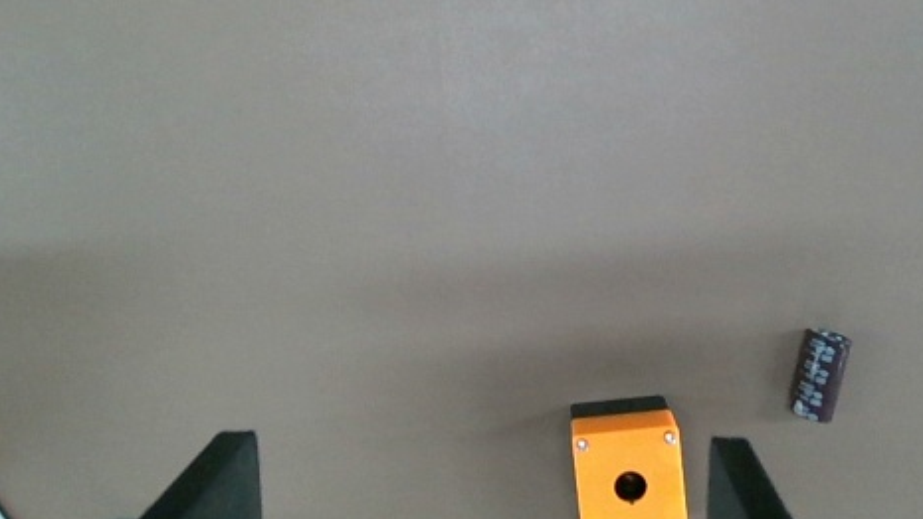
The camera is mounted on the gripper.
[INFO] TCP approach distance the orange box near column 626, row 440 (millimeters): 334
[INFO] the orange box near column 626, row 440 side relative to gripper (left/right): right
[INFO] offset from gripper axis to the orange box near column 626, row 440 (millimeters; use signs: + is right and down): (71, 157)
